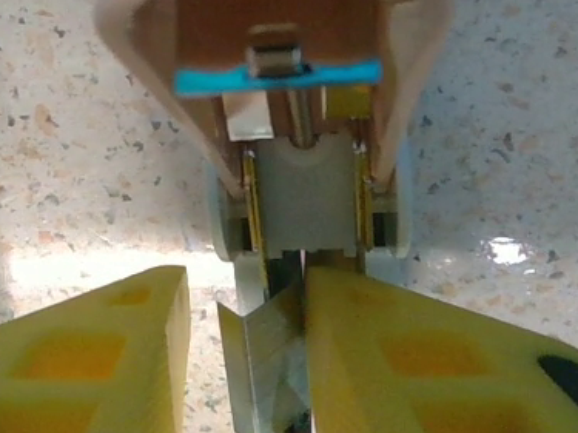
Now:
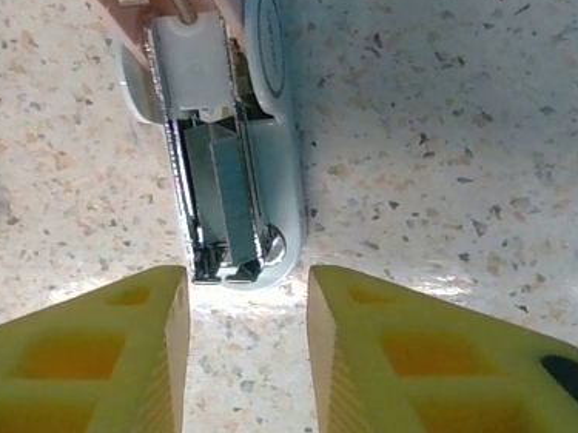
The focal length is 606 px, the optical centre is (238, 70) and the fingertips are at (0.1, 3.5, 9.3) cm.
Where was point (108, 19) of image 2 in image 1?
[209, 151]
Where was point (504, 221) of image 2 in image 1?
out of view
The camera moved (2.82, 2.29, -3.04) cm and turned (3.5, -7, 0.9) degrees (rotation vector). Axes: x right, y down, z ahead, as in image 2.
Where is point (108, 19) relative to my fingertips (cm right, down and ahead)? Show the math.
Same point in image 1: (209, 151)
Lens distortion: small
Without the rotation = (209, 151) rotated by (-3.5, 7, -0.9) degrees = (285, 189)
Shift in x = 285 - 108 = 177 px
Pixels from centre = 285 - 238 = 47 px
Depth = (focal length · move right - pixels from centre · move ahead) / shift = (606 · 2.82 - 47 · (-3.04)) / 177 = (1708.92 - (-142.88)) / 177 = 1851.8 / 177 = 10.5 cm
Right of the camera = (x - centre x) · depth / focal length = (108 - 238) · 10.5 / 606 = -2.3 cm
Down from the camera = (y - centre y) · depth / focal length = (19 - 70) · 10.5 / 606 = -0.9 cm
From the fingertips = (right, down, depth) - fingertips = (-2.3, -0.9, 10.5) - (0.1, 3.5, 9.3) = (-2.4, -4.4, 1.2) cm
Is that point where the fingertips would close? no
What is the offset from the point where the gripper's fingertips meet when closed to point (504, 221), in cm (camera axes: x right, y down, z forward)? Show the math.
Same point in image 1: out of view, so can't triangulate
Depth by eye ≈ 12.2 cm
Right of the camera = (x - centre x) · depth / focal length = (504 - 238) · 12.2 / 606 = 5.4 cm
Down from the camera = (y - centre y) · depth / focal length = (221 - 70) · 12.2 / 606 = 3.0 cm
From the fingertips = (right, down, depth) - fingertips = (5.4, 3.0, 12.2) - (0.1, 3.5, 9.3) = (5.3, -0.5, 2.9) cm
Is that point where the fingertips would close? no
